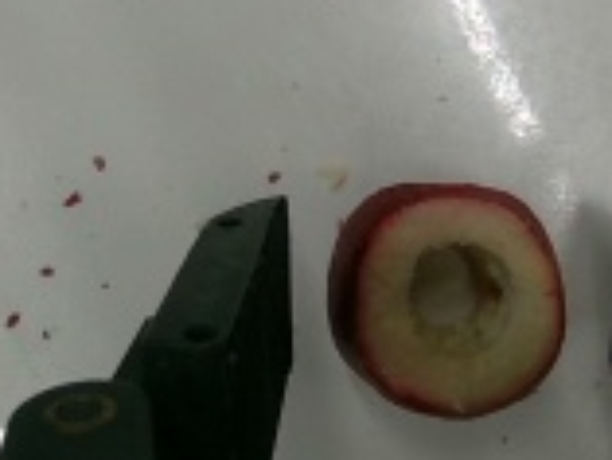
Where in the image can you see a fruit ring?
(450, 298)

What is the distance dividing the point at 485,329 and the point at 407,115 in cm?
3.5

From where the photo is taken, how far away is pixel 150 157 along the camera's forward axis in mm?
127

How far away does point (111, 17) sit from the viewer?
0.420 feet

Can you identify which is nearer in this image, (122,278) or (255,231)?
(255,231)

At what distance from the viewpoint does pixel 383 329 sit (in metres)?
0.10

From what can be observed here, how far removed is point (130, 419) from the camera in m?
0.07

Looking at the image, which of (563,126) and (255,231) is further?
(563,126)

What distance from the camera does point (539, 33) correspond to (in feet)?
0.38

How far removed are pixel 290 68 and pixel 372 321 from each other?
0.138ft

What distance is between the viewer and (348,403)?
122 millimetres

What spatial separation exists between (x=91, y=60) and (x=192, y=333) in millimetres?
68

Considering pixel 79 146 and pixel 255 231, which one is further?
pixel 79 146

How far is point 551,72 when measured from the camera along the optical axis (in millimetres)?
117

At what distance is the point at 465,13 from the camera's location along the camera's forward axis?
0.12 meters

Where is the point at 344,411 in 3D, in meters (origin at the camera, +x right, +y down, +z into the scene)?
(0.006, 0.026, 0.122)

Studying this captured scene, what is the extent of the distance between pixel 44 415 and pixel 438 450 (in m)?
0.07

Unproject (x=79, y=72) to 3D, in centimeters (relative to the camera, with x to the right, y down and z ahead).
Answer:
(-3.3, -2.4, 12.9)
